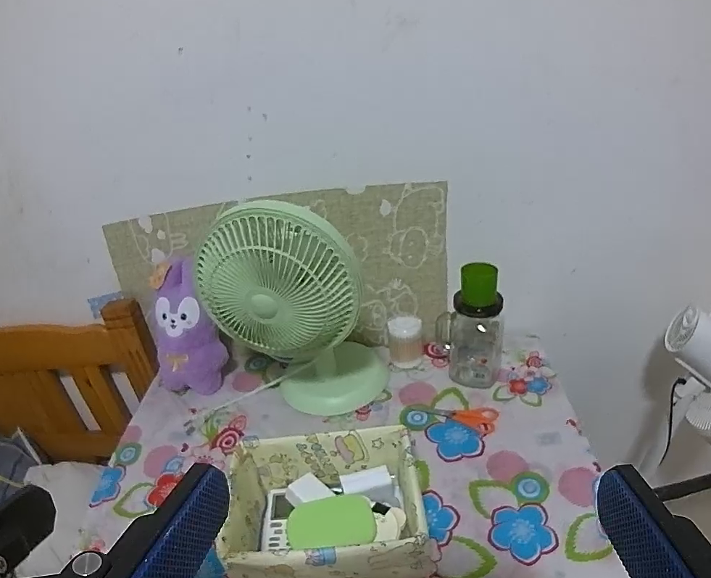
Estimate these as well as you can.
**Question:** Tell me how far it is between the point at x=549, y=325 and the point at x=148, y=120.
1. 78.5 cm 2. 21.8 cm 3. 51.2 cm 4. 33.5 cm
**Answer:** 1. 78.5 cm

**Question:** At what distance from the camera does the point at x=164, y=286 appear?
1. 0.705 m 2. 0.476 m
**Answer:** 1. 0.705 m

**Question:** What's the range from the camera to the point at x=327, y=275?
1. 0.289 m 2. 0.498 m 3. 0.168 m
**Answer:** 2. 0.498 m

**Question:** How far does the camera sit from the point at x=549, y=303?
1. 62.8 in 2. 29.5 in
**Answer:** 2. 29.5 in

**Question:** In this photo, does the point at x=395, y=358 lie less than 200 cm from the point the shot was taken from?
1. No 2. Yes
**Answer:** 2. Yes

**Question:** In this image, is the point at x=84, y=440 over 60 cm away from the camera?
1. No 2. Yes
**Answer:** 2. Yes

